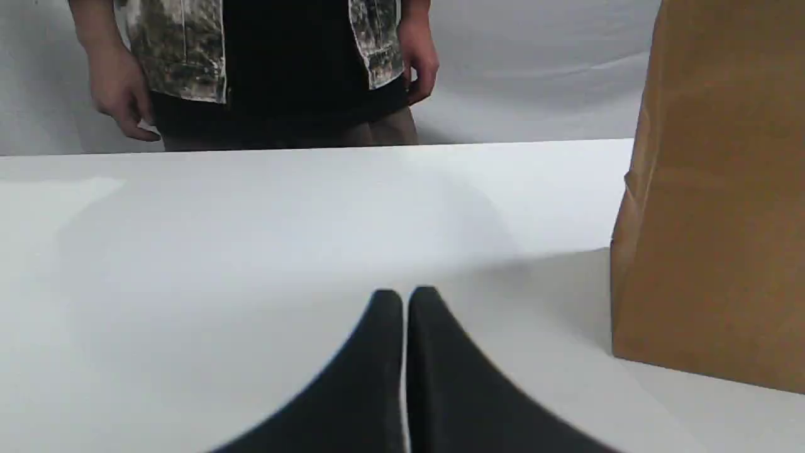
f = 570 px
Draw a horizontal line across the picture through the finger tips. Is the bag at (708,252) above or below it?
above
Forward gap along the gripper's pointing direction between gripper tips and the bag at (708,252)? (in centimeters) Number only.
19.7
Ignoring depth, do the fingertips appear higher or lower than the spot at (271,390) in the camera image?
higher
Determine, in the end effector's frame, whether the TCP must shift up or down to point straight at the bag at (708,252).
down
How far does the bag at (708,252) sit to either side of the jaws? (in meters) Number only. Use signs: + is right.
0.183
